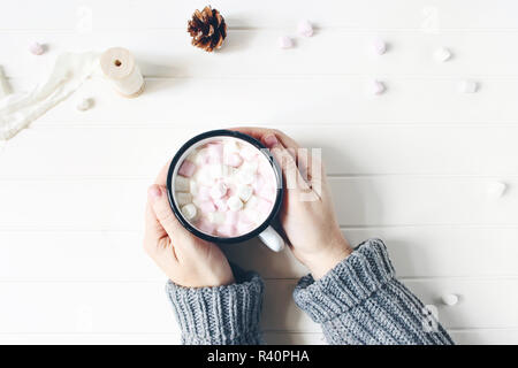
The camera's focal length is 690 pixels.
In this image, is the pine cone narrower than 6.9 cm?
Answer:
yes
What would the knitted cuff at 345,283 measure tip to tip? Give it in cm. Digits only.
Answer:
9.0
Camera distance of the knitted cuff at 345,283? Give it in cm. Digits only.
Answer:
62.1
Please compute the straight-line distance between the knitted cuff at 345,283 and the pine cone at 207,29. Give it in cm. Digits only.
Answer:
27.1
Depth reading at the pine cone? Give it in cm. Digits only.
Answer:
65.8
